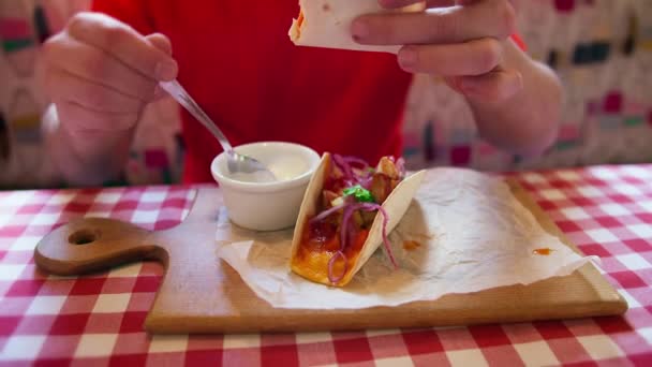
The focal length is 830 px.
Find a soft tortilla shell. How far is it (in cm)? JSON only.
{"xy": [376, 226], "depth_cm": 58.5}
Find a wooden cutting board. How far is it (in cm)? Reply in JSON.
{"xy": [245, 311], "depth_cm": 54.6}
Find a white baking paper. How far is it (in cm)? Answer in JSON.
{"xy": [426, 272], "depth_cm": 58.5}
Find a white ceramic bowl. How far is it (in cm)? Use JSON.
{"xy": [267, 194], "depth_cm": 61.6}
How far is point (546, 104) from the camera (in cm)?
77.8
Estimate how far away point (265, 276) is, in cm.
57.9
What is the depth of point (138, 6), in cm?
77.7
